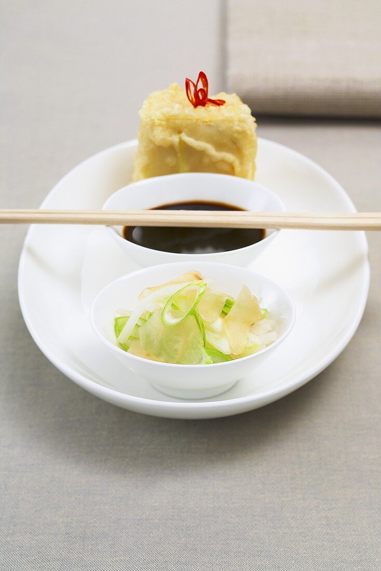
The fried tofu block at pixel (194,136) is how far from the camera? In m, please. About 0.422 m
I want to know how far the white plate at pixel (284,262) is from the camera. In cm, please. About 42.4 cm
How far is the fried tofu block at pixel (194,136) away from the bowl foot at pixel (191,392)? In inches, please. About 5.8 in
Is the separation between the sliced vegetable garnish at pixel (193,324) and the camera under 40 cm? Yes
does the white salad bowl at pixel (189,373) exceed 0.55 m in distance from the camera No
